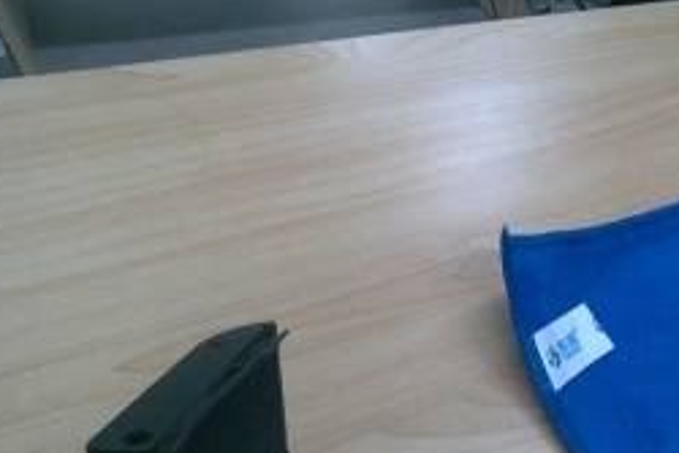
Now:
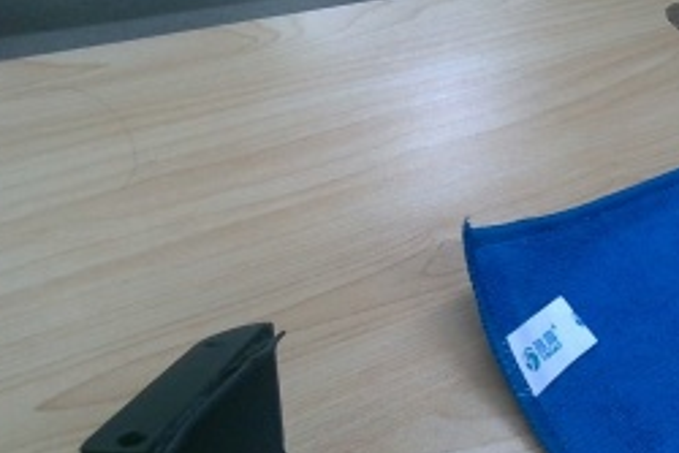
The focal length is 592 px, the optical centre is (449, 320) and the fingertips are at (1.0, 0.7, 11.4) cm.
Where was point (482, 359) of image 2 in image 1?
[509, 355]
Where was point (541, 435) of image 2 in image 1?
[559, 426]
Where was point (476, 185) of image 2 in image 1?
[509, 201]
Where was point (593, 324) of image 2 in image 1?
[611, 331]
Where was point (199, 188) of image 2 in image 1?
[261, 189]
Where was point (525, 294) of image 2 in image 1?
[551, 298]
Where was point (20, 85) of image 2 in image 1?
[108, 90]
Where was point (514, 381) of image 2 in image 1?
[537, 375]
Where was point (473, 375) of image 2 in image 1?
[499, 369]
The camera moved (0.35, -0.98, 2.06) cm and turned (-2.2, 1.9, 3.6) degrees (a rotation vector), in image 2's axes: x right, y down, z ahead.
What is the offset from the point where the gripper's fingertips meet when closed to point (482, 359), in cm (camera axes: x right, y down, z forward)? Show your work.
In image 1: (509, 355)
Lens distortion: small
Without the rotation = (509, 355) rotated by (2.2, -1.9, -3.6) degrees = (491, 329)
Parallax in y = 329 - 359 = -30 px
Pixels from centre = 329 - 320 = 9 px
Depth = (focal length × move down - pixels from centre × move ahead) / parallax = (592 × (-0.98) - 9 × 2.06) / (-30) = (-580.16 - 18.54) / (-30) = -598.7 / (-30) = 20.0 cm
Right of the camera = (x - centre x) × depth / focal length = (482 - 449) × 20.0 / 592 = 1.1 cm
Down from the camera = (y - centre y) × depth / focal length = (359 - 320) × 20.0 / 592 = 1.3 cm
Offset = (right, down, depth) - fingertips = (1.1, 1.3, 20.0) - (1.0, 0.7, 11.4) = (0.1, 0.6, 8.6) cm
Between the fingers? no
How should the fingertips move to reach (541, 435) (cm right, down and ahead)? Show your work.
In image 1: (559, 426)
Lens distortion: small
Without the rotation = (559, 426) rotated by (2.2, -1.9, -3.6) degrees = (544, 396)
Parallax in y = 396 - 435 = -39 px
Pixels from centre = 396 - 320 = 76 px
Depth = (focal length × move down - pixels from centre × move ahead) / parallax = (592 × (-0.98) - 76 × 2.06) / (-39) = (-580.16 - 156.56) / (-39) = -736.72 / (-39) = 18.9 cm
Right of the camera = (x - centre x) × depth / focal length = (541 - 449) × 18.9 / 592 = 2.9 cm
Down from the camera = (y - centre y) × depth / focal length = (435 - 320) × 18.9 / 592 = 3.7 cm
Offset = (right, down, depth) - fingertips = (2.9, 3.7, 18.9) - (1.0, 0.7, 11.4) = (1.9, 3.0, 7.5) cm
Between the fingers? no
